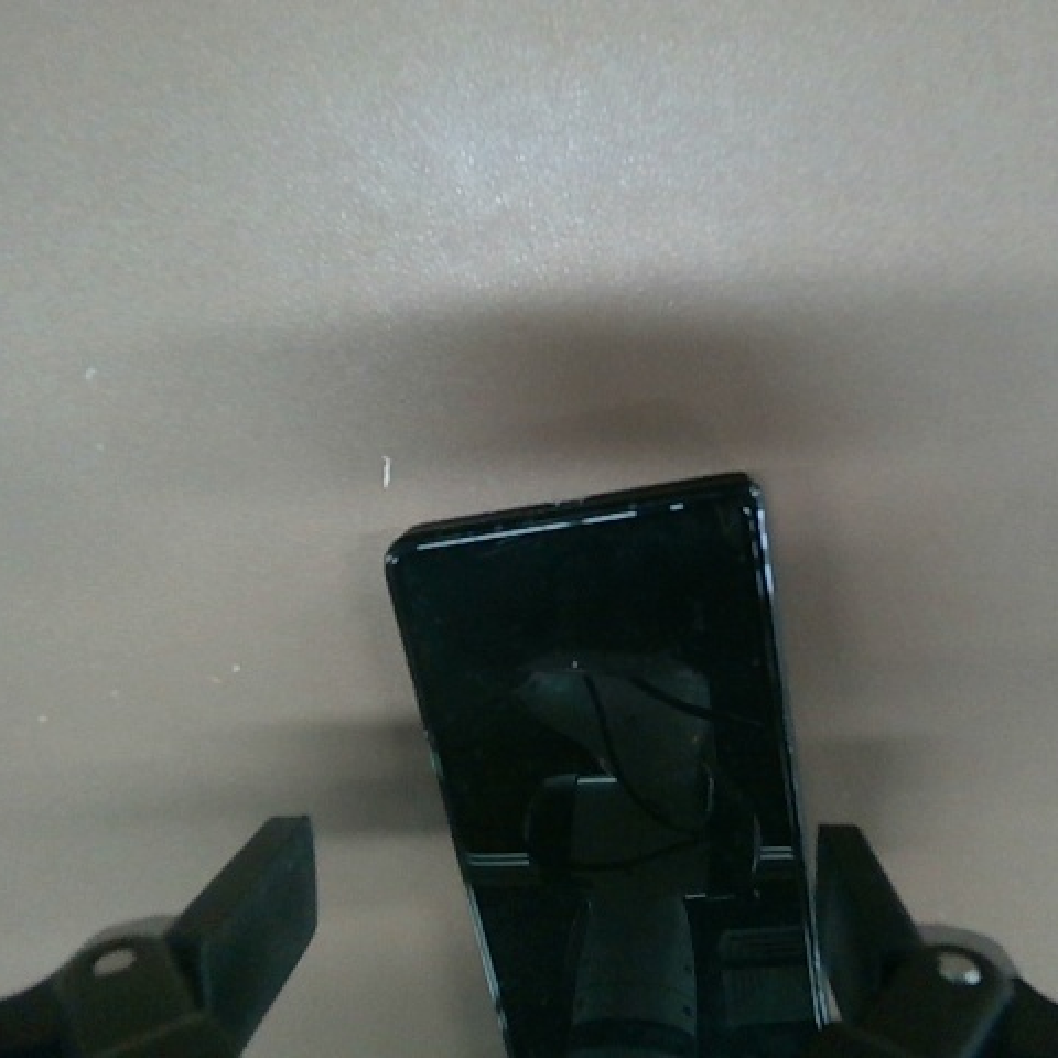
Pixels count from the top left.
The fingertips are 1.8 centimetres off the table.
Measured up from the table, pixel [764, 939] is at 1.6 centimetres.
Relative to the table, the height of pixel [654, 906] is 1.6 centimetres.
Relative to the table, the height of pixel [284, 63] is 0.0 centimetres.
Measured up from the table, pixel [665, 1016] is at 1.7 centimetres.
